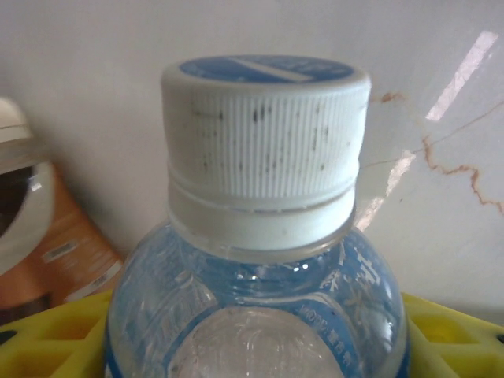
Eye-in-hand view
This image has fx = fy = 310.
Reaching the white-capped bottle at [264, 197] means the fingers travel 0.2 centimeters to the right, 4.2 centimeters up and 1.2 centimeters back.
